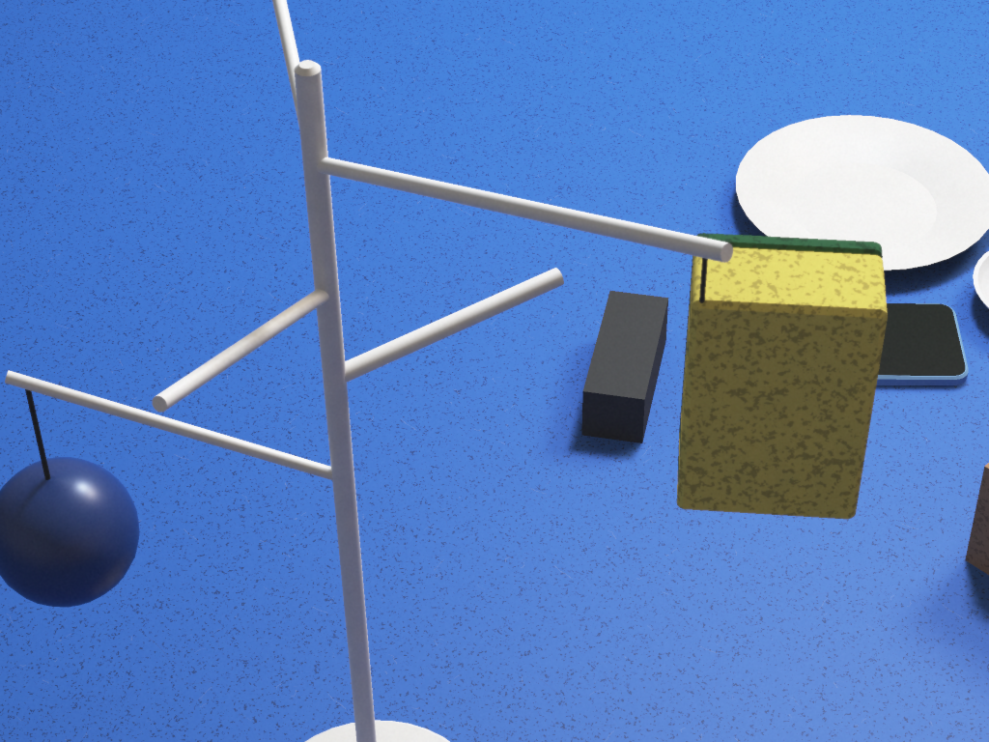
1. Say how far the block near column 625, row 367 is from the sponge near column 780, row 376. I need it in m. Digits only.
0.57
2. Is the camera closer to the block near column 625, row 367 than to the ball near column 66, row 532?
no
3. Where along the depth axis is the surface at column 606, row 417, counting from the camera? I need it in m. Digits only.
1.22
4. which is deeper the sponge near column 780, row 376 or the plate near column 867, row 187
plate
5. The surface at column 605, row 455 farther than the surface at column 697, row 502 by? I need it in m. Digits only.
0.53
